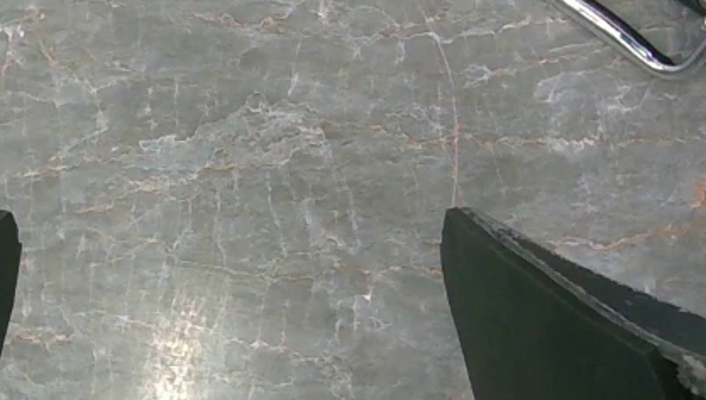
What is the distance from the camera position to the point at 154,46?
1.245 ft

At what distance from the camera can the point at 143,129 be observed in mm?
370

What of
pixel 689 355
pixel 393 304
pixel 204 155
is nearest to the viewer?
pixel 689 355

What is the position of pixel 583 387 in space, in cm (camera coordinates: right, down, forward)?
(2.8, 2.3, 9.8)

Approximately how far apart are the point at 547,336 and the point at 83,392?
29.5cm

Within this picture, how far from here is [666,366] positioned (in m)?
0.081

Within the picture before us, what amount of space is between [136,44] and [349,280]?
0.560 ft

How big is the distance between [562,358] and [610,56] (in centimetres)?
28.0

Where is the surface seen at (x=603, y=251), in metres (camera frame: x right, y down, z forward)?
(0.105, 0.021, 0.336)

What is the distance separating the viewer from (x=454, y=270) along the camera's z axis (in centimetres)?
15.0

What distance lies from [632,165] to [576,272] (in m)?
0.245

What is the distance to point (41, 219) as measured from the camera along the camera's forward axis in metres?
0.366

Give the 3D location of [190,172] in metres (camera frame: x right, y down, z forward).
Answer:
(-0.083, -0.014, 0.363)

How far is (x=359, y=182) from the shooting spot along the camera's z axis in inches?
13.90

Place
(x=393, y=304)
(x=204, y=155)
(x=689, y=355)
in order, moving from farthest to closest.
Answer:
(x=204, y=155)
(x=393, y=304)
(x=689, y=355)

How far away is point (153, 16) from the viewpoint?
0.383m

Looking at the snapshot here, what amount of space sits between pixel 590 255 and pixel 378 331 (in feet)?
0.317

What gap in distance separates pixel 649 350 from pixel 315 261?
10.54 inches

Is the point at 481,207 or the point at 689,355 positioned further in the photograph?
the point at 481,207

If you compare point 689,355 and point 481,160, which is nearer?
point 689,355

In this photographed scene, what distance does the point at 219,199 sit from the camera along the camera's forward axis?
359 mm

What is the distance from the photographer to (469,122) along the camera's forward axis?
354mm

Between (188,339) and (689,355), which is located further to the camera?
(188,339)
